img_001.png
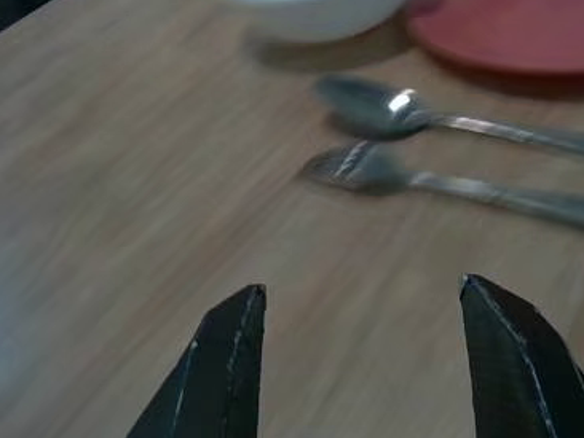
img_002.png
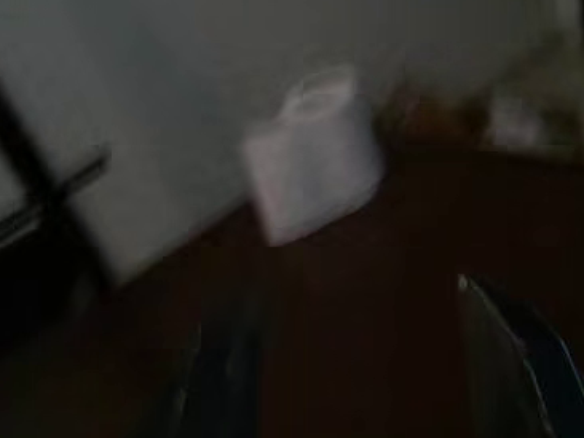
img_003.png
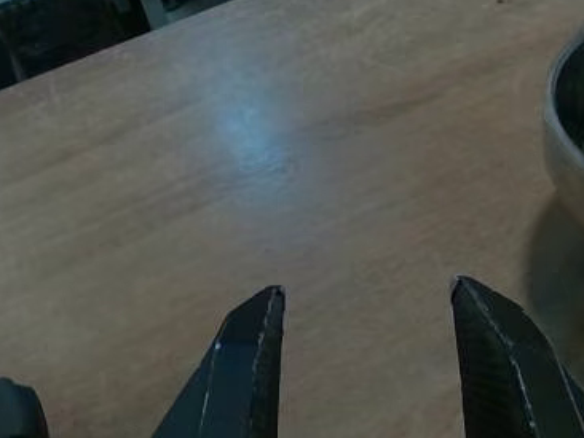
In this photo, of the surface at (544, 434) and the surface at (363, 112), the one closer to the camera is the surface at (544, 434).
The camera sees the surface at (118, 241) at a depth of 305 mm.
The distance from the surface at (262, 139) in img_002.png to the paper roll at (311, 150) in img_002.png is 44 mm.
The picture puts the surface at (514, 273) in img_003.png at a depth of 232 mm.
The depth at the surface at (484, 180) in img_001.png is 312 mm.
